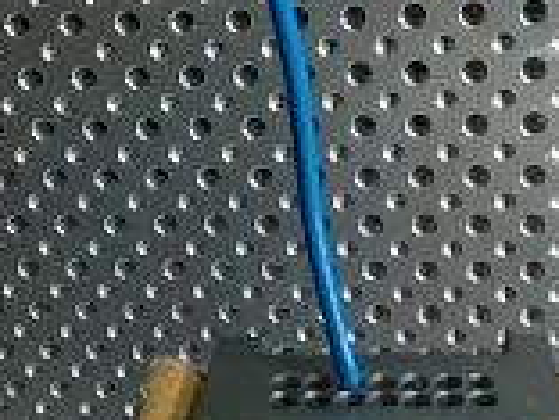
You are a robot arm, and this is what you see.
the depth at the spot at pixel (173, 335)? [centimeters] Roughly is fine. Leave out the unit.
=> 45
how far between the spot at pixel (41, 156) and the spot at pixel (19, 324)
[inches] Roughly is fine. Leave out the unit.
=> 3
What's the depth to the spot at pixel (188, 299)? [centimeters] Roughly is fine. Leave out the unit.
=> 44
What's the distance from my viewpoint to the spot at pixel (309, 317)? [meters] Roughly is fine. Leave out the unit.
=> 0.43
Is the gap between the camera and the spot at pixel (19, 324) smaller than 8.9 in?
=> Nope.
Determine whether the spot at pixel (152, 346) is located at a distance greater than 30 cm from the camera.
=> Yep.
